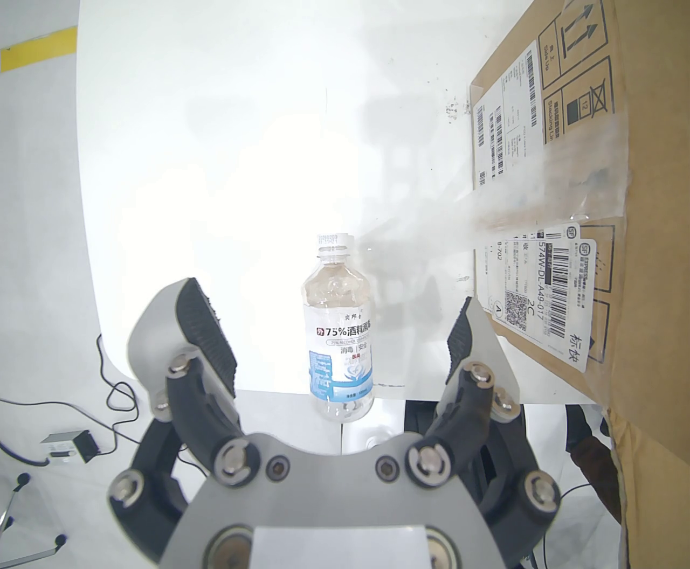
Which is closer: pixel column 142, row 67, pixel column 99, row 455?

pixel column 142, row 67

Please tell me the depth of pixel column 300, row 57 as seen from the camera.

0.241 metres

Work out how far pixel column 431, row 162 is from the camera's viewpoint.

0.253 metres

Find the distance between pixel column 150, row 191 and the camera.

0.276 metres

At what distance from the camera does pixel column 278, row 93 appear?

0.249 metres

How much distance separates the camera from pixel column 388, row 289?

0.281 metres

